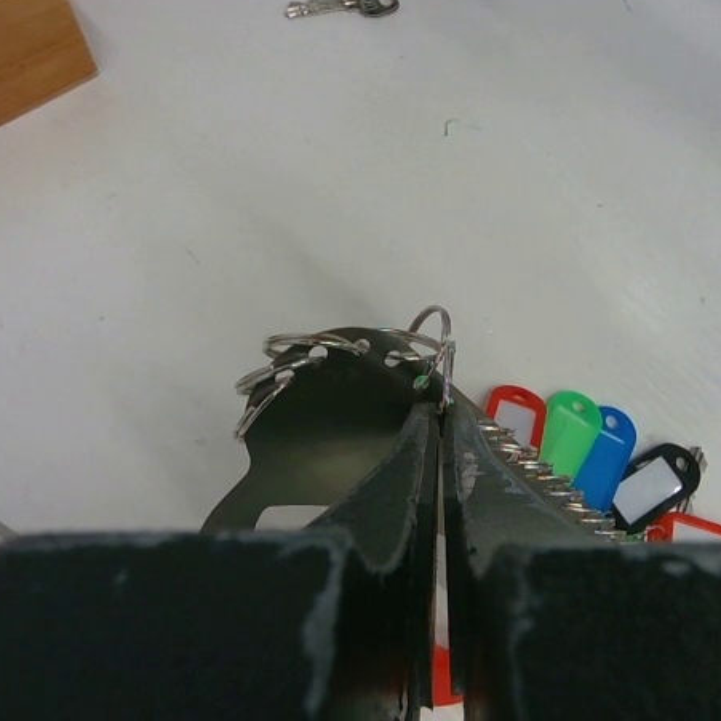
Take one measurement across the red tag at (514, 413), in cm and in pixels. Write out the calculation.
Real size ≈ 2.2 cm
Edge pixels: (488, 405), (545, 424)
Size in pixels = √((545 - 488)² + (424 - 405)²) = 60 px
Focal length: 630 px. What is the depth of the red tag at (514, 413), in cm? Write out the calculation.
Distance = focal length · real size / size in pixels = 630 · 2.2 / 60 = 23.1 cm
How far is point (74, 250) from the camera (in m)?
0.23
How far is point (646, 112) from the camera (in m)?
0.30
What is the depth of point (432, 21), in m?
0.29
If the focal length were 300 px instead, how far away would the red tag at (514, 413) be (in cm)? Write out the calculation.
Distance = focal length · real size / size in pixels = 300 · 2.2 / 60 = 11.0 cm
